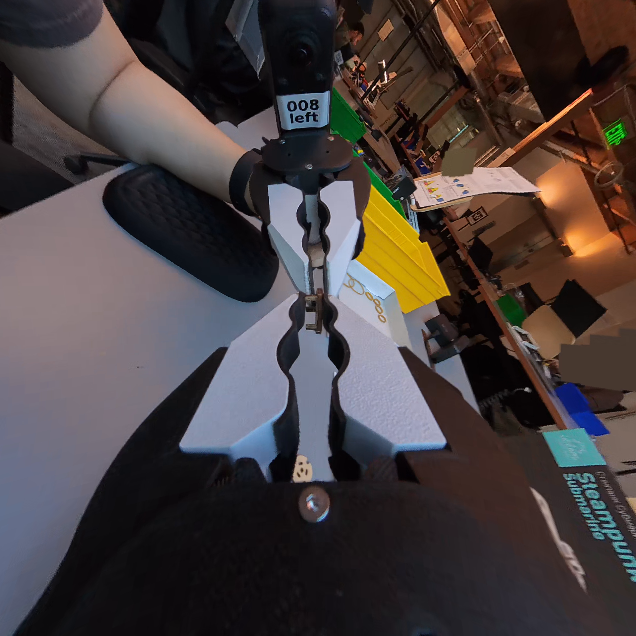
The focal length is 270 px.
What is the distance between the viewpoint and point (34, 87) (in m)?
0.25

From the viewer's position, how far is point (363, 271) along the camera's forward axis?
1.694ft

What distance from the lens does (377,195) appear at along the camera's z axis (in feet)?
2.00

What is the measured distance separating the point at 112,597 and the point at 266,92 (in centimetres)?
100.9

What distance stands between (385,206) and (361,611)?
2.238 feet

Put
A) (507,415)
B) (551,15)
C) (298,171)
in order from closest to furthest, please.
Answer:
(298,171)
(507,415)
(551,15)

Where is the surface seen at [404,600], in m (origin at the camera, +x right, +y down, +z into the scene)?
(0.013, 0.042, 0.040)

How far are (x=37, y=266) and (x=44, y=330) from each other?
0.05 metres

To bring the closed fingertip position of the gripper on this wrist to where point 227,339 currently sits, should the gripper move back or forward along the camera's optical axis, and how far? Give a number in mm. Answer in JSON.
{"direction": "forward", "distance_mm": 110}

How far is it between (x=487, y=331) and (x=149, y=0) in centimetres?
250.2

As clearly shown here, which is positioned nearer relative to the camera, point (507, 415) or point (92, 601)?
point (92, 601)

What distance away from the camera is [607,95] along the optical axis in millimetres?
3689

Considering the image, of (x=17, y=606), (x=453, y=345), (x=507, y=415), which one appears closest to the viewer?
(x=17, y=606)

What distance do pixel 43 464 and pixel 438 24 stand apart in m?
7.35

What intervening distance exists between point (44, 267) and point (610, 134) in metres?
6.54

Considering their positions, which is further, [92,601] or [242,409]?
[242,409]

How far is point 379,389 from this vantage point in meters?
0.08

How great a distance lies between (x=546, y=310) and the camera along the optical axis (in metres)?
1.85

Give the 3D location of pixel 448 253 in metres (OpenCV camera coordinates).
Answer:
(1.492, -0.741, 3.054)

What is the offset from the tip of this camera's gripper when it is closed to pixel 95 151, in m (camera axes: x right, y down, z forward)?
(-0.969, -0.713, 1.009)

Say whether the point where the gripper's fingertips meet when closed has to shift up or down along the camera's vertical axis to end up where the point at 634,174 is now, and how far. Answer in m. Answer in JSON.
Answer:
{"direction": "up", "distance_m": 2.319}

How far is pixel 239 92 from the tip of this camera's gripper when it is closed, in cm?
89.1

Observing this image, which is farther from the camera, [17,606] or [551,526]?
[551,526]

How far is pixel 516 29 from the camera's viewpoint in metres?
3.42

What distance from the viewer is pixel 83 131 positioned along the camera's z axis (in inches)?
11.25

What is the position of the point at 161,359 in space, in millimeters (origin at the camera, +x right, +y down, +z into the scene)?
(-125, 33, 213)

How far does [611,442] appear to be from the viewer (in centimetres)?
330.3
